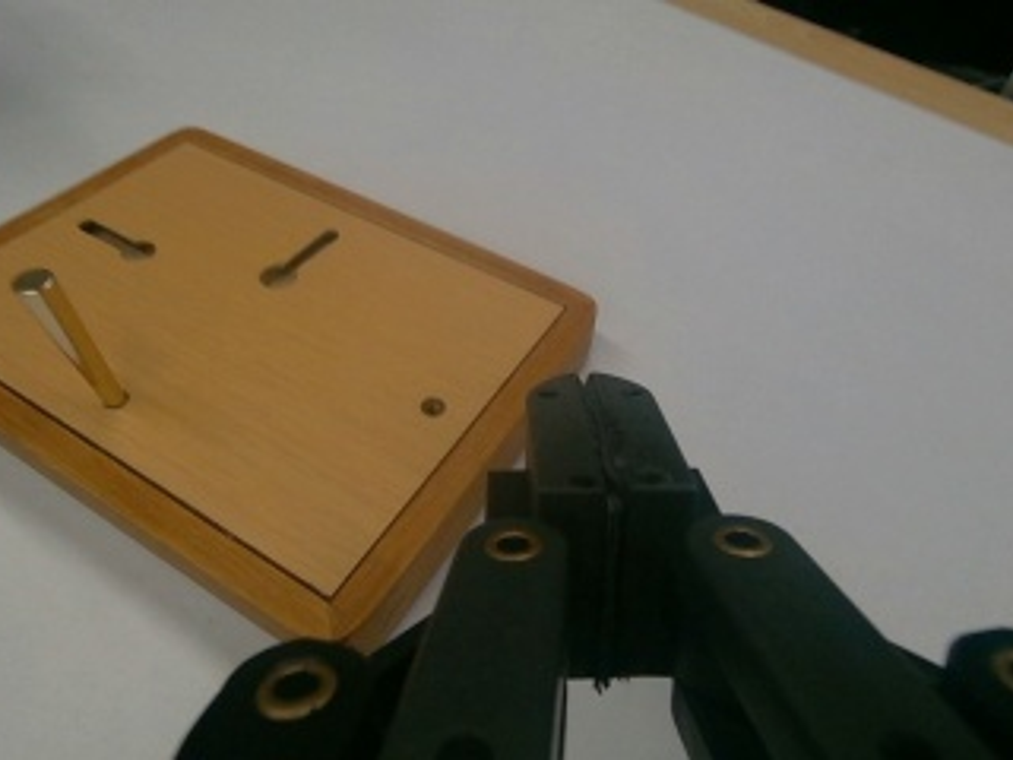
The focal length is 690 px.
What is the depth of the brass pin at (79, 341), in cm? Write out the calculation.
Real size ≈ 3.7 cm
Edges: (26, 273), (125, 400)
Size in pixels = √((125 - 26)² + (400 - 273)²) = 161 px
Depth = focal length · real size / size in pixels = 690 · 3.7 / 161 = 15.9 cm
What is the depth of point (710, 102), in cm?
32.5
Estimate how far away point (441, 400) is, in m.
0.18
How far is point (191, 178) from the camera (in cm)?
23.1
